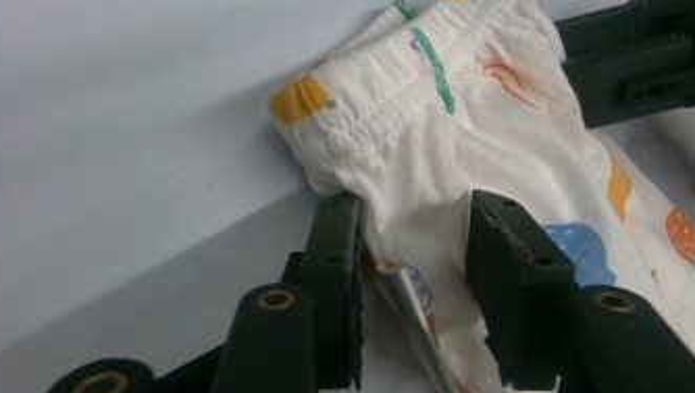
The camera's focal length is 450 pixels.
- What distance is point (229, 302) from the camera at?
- The range from the camera to point (229, 302) is 10.0 centimetres.
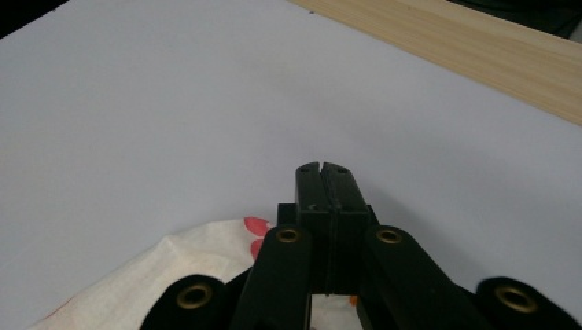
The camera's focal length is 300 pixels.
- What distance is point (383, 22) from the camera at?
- The range from the camera to point (383, 22) is 24.8 centimetres.
